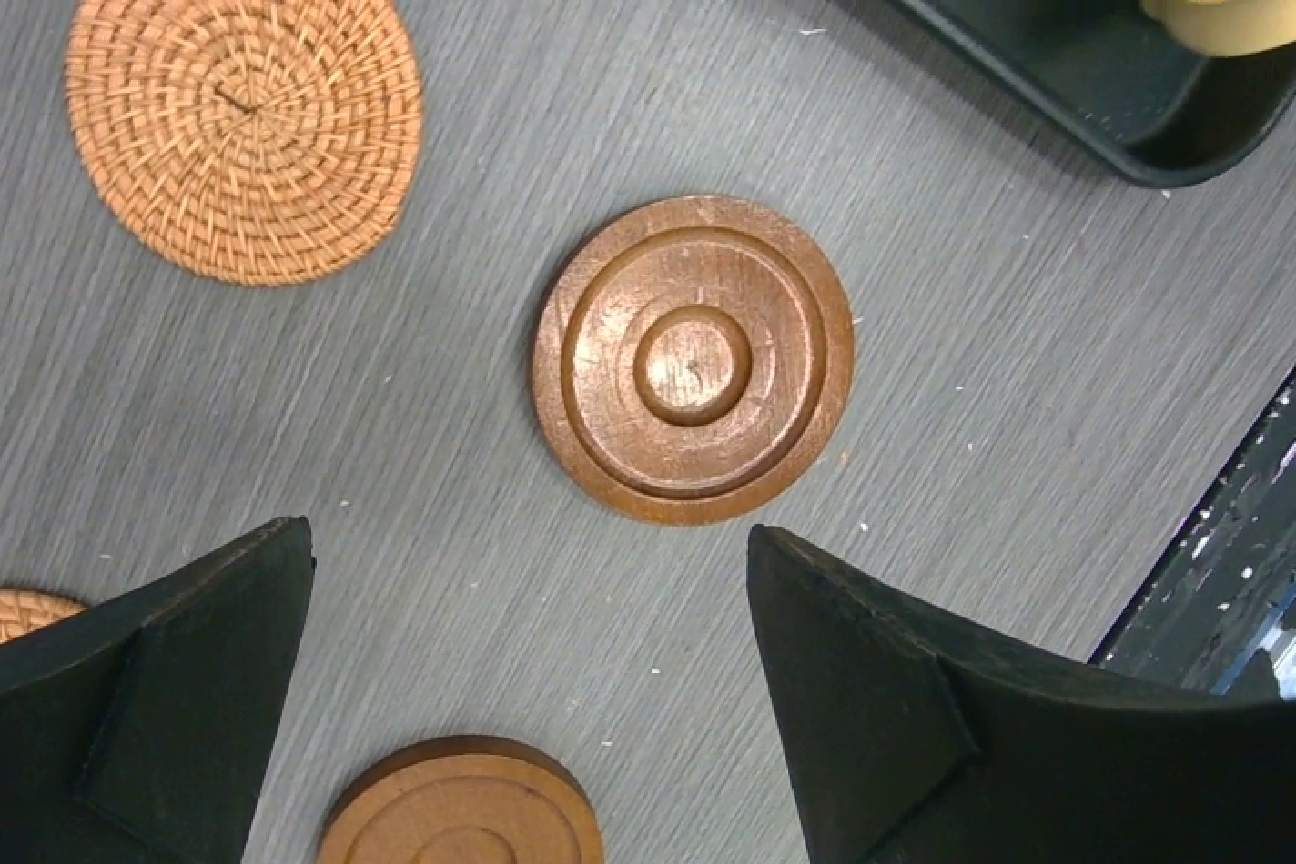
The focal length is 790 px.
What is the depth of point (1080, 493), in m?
0.306
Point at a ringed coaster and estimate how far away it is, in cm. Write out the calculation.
Location: (692, 335)
Edge pixels: (692, 197), (692, 522)
Apparent size = 522 - 197 = 325 px
True size ≈ 10.8 cm
Distance = focal length × true size / apparent size = 790 × 10.8 / 325 = 26.3 cm
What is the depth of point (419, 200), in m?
0.241
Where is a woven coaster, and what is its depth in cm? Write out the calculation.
Location: (243, 99)
Edge pixels: (77, 142), (419, 142)
Apparent size = 419 - 77 = 342 px
True size ≈ 9.5 cm
Distance = focal length × true size / apparent size = 790 × 9.5 / 342 = 21.9 cm
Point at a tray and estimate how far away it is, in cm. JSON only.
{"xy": [1169, 110], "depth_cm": 26.8}
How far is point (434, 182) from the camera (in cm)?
24.0
